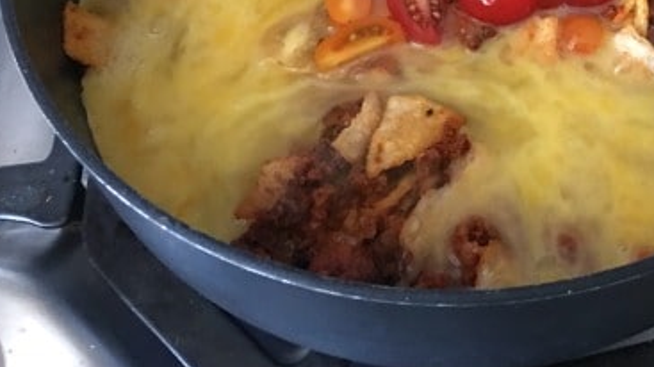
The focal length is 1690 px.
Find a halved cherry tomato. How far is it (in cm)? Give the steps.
Position in the image: (357, 41)
Edge pixels: (314, 57), (398, 25)
Span in pixels = √((398 - 314)² + (57 - 25)²) = 90 px
Actual span ≈ 2.9 cm
Depth = focal length × actual span / span in pixels = 1690 × 2.9 / 90 = 54.5 cm
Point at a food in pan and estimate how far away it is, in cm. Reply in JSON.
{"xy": [449, 18], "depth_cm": 56.2}
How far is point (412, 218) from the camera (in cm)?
50.8
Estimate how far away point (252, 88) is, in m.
0.541
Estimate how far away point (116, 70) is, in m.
0.542
